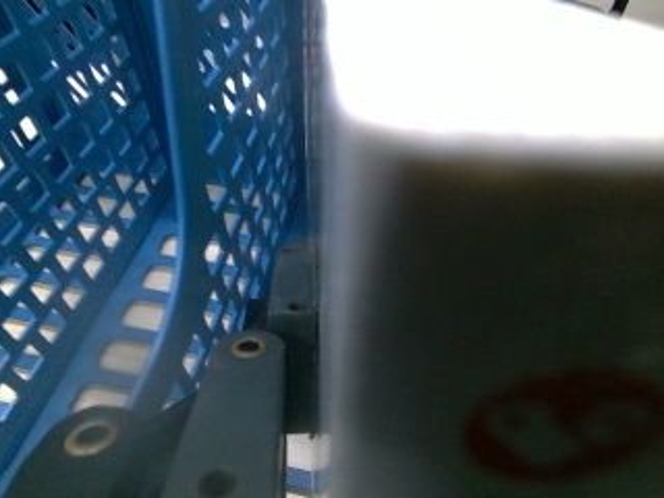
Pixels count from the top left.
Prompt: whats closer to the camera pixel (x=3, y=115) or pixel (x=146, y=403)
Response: Pixel (x=146, y=403).

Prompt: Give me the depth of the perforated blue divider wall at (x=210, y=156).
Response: 13.4 centimeters.

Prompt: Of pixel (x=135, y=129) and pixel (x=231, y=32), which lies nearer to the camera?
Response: Pixel (x=231, y=32).

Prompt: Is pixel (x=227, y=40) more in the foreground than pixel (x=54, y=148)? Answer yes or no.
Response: Yes.

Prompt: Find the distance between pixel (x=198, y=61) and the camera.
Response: 11.7 centimeters.

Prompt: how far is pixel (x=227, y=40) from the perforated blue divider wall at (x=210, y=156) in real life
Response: 3.7 centimeters.

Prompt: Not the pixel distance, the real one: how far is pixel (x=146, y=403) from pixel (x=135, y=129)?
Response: 17.8 centimeters.

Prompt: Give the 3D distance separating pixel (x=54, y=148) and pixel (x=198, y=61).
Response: 9.9 centimeters.

